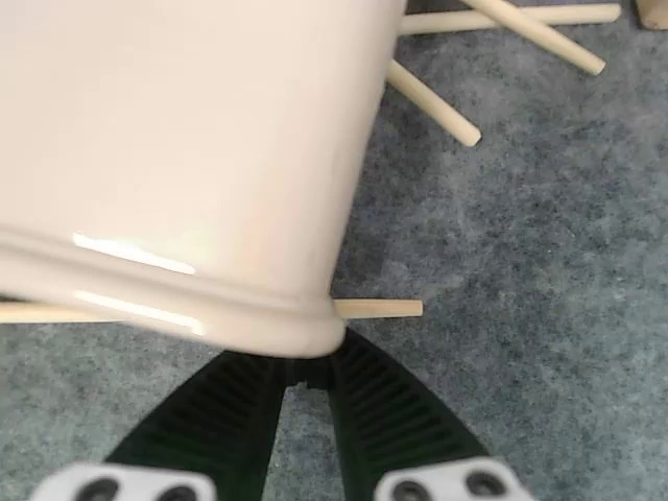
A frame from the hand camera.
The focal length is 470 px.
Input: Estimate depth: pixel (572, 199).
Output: Pixel (572, 199) sits about 142 mm away.
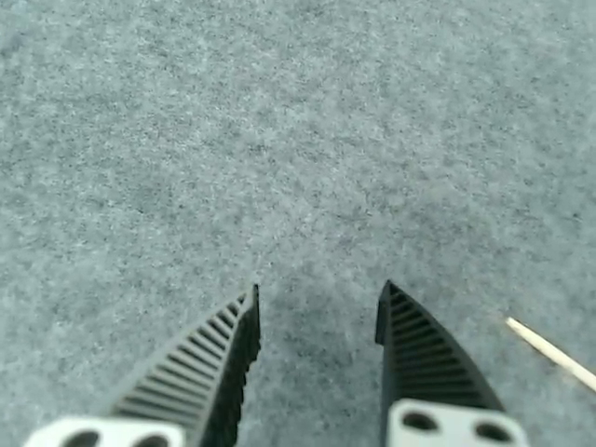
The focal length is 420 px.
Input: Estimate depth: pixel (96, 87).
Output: Pixel (96, 87) sits about 189 mm away.
